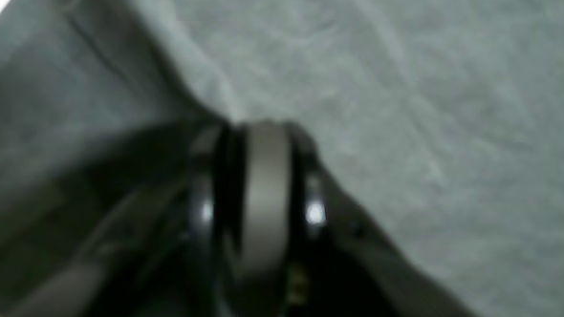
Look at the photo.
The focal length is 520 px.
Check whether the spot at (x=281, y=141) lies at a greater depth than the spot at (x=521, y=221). Nope
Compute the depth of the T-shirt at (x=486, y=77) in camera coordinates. 225 mm
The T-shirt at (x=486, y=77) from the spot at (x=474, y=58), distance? 10 mm
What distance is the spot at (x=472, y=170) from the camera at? 225 mm
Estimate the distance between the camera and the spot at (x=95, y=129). 151 mm
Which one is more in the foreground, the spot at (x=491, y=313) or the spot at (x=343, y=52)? The spot at (x=343, y=52)
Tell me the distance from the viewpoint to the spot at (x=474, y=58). 222 mm
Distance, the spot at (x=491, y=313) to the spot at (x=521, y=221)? 44 mm
